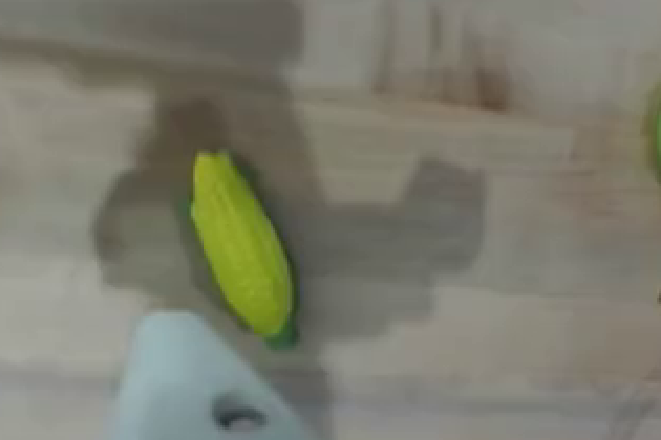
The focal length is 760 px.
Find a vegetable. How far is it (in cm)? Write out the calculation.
Location: (242, 242)
Opposite edges: (202, 148), (284, 348)
Size in the image = sqrt((284 - 202)**2 + (348 - 148)**2) = 216 px
Actual size ~ 9.8 cm
Depth = focal length * actual size / size in the image = 760 * 9.8 / 216 = 34.5 cm
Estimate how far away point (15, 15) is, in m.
0.319
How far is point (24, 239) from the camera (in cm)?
33.6
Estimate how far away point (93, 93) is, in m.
0.333
